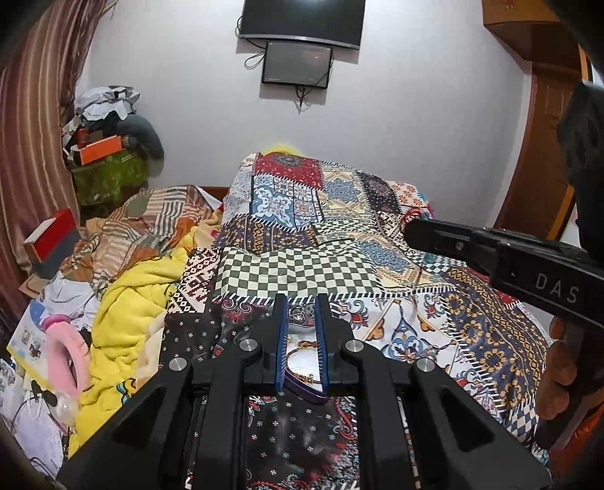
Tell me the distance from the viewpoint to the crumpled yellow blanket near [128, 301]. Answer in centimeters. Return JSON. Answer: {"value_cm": 31.3}
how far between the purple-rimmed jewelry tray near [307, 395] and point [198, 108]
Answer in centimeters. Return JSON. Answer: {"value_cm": 159.9}
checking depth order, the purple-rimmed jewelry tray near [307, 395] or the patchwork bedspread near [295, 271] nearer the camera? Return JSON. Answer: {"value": "purple-rimmed jewelry tray"}
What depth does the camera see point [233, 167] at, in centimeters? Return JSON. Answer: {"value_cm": 148.7}
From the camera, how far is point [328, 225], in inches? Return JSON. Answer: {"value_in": 23.6}
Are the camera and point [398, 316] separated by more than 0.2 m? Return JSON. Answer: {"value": true}
